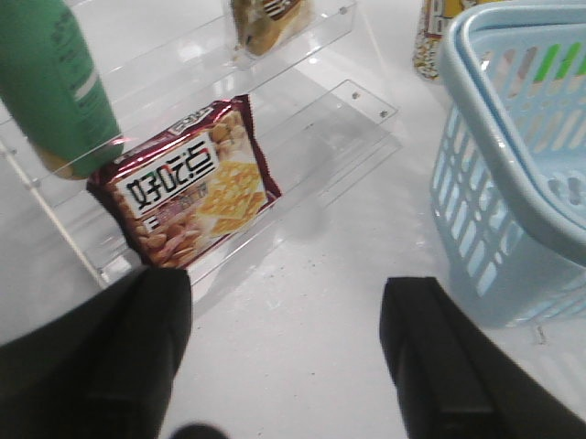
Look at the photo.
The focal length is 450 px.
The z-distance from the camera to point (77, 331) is 8 cm.
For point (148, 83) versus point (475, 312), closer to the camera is point (475, 312).
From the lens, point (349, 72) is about 60 cm away.
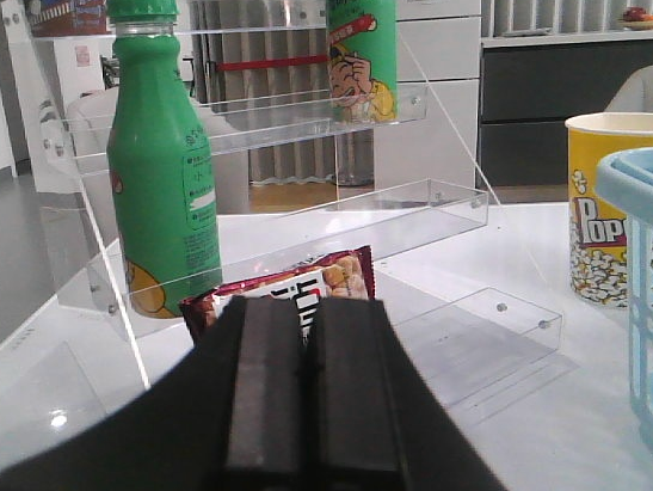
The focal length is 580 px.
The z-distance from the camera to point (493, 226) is 84 cm.
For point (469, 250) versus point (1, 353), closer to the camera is point (1, 353).
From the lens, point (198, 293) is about 38 cm away.
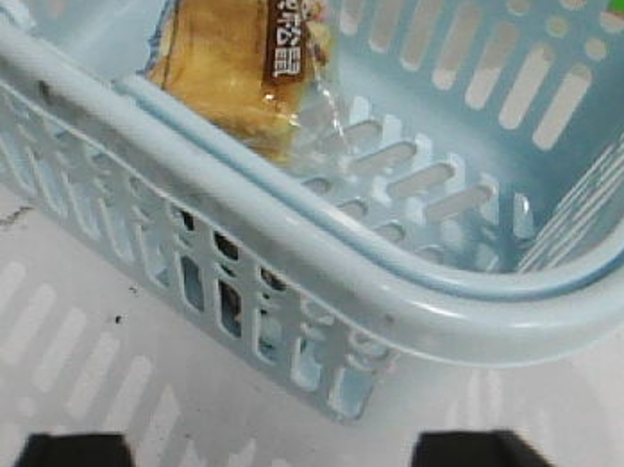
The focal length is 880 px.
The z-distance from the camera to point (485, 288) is 21 cm.
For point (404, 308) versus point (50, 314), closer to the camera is point (404, 308).
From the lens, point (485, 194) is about 44 cm away.
